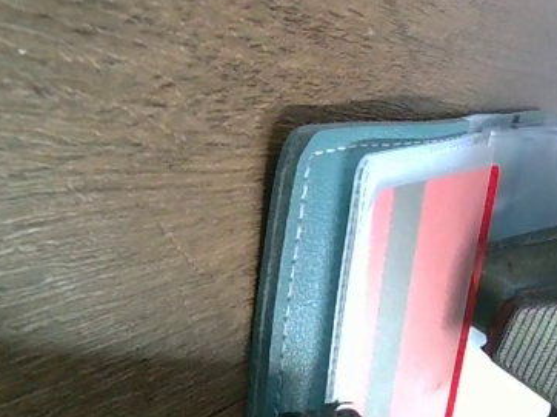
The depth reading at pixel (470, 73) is 13 centimeters.
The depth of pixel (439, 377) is 13 centimeters.
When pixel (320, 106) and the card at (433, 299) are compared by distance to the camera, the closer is pixel (320, 106).
